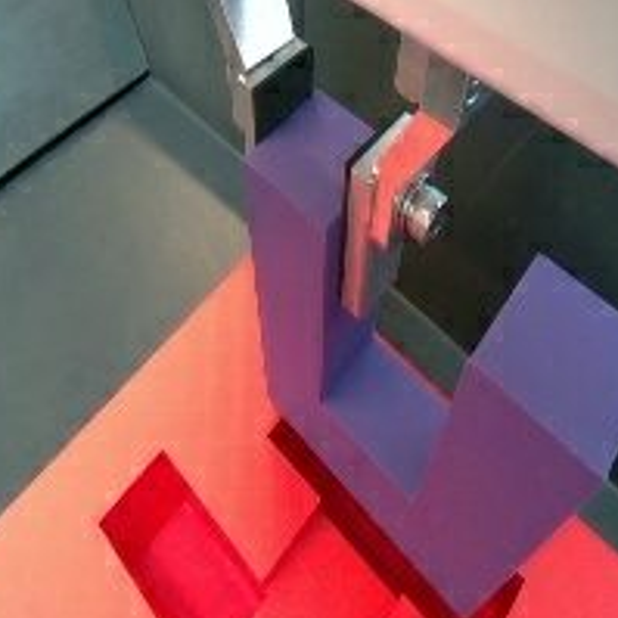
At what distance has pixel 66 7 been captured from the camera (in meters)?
0.387

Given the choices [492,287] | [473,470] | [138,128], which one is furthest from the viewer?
[138,128]

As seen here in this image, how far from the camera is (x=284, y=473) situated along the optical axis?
0.201 m

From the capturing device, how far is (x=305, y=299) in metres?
0.149

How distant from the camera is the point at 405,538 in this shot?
0.589 ft

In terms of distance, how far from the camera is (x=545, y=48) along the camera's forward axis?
0.214ft

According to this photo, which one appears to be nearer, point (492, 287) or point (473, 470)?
point (473, 470)

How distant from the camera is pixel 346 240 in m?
0.135

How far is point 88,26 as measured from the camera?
0.395 metres

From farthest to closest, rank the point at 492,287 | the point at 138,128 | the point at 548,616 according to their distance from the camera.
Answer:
1. the point at 138,128
2. the point at 492,287
3. the point at 548,616

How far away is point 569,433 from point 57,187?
36.8cm

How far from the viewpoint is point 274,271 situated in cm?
15.5

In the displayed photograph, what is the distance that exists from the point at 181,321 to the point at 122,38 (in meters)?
0.218

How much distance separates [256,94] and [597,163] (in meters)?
0.163

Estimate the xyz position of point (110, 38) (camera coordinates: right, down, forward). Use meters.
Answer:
(-0.165, -0.168, 0.403)

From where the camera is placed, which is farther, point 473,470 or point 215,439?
point 215,439

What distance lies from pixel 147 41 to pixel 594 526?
0.409m

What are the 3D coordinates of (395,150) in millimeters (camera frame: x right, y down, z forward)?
(20, -28, 115)

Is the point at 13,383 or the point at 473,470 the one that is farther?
the point at 13,383

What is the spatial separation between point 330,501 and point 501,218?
13.8 centimetres

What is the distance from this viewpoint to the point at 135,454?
206mm

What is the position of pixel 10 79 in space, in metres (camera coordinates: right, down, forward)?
(-0.228, -0.132, 0.367)

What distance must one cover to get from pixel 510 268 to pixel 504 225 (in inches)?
0.69
